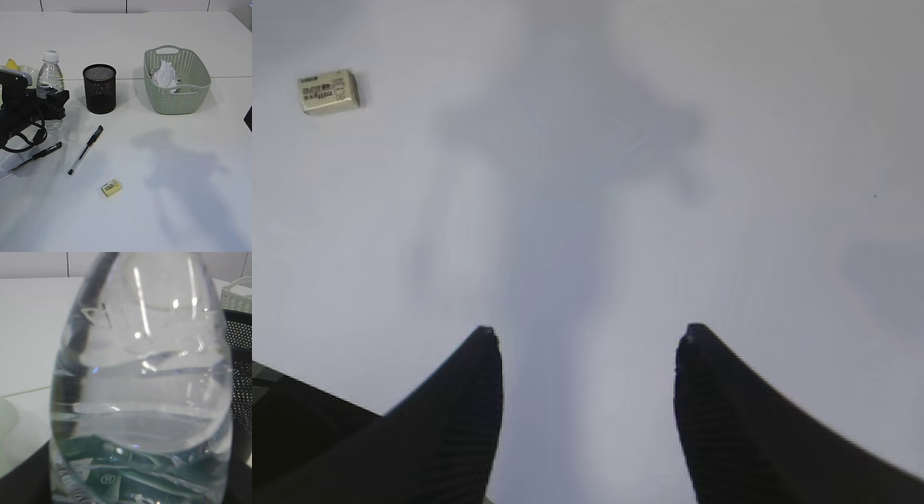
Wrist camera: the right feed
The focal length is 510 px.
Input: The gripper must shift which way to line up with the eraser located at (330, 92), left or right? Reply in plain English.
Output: To reach the eraser located at (330, 92), the hand has to go left.
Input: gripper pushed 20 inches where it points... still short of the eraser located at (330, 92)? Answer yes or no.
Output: no
